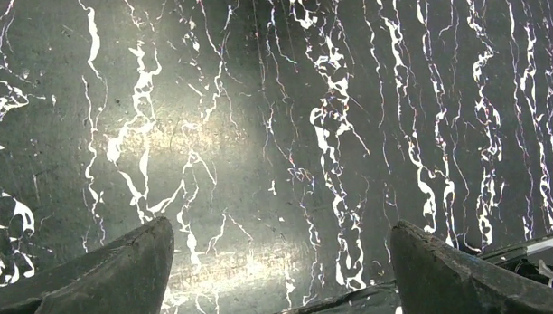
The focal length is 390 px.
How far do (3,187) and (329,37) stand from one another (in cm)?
36.1

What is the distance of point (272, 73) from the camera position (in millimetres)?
431

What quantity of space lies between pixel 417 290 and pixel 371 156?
370mm

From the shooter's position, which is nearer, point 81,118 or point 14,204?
point 14,204

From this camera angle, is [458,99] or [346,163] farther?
[458,99]

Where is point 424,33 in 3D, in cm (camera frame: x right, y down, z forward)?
(20.1, -16.7, 53.4)

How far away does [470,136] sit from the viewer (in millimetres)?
551

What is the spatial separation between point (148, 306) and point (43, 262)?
258 millimetres

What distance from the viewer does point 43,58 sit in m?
0.342

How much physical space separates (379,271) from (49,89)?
15.46 inches

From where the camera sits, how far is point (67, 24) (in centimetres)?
35.3

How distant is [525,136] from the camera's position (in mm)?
604

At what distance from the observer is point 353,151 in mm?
465

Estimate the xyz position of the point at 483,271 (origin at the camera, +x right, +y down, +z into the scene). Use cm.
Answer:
(5.0, 2.7, 9.0)

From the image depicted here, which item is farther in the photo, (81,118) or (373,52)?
(373,52)

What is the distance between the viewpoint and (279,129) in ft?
1.404

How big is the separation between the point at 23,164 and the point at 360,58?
0.373 m

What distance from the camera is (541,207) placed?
60.5 cm

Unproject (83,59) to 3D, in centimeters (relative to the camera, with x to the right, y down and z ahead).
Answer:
(-17.1, -8.6, 35.5)

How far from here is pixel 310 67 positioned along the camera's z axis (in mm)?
452

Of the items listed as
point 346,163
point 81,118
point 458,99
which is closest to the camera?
point 81,118

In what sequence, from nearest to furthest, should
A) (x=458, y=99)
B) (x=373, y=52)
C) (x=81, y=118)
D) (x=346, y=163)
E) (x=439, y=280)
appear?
1. (x=439, y=280)
2. (x=81, y=118)
3. (x=346, y=163)
4. (x=373, y=52)
5. (x=458, y=99)

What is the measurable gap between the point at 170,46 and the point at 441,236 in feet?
1.331
